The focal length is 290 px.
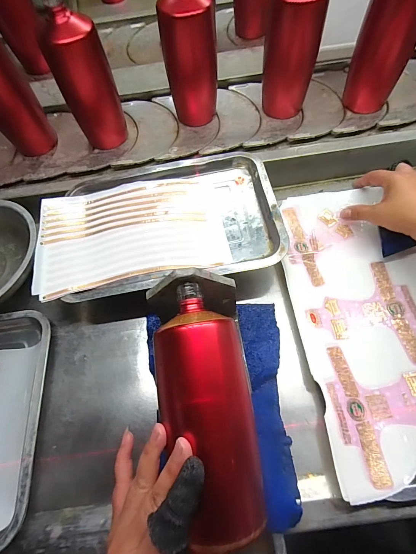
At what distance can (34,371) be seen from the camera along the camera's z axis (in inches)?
14.33

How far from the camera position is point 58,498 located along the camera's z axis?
0.317 metres

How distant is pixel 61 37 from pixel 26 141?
0.638 ft

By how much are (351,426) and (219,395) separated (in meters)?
0.161

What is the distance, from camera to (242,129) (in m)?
0.527

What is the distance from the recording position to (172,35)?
42.6cm

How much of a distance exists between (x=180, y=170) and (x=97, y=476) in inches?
16.41

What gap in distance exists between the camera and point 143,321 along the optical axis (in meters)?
0.406

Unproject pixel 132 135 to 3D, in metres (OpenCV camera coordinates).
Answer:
(-0.140, -0.261, 0.543)

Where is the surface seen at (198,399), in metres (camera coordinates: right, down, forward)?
(-0.008, 0.104, 0.250)

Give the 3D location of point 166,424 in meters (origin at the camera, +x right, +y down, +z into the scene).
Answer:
(-0.035, 0.123, 0.245)

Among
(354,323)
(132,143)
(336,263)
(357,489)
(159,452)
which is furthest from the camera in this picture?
(132,143)

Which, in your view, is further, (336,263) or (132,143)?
(132,143)

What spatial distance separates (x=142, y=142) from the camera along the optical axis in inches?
21.01

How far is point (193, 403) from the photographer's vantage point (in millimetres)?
248

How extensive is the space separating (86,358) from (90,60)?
424 millimetres

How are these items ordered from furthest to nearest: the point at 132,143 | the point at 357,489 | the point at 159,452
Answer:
the point at 132,143
the point at 357,489
the point at 159,452

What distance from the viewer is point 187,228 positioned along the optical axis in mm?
409

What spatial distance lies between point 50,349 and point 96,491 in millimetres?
178

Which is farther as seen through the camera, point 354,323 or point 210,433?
point 354,323

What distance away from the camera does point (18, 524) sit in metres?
0.293

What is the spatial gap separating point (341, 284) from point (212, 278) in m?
0.200

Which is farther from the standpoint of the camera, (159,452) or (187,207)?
(187,207)
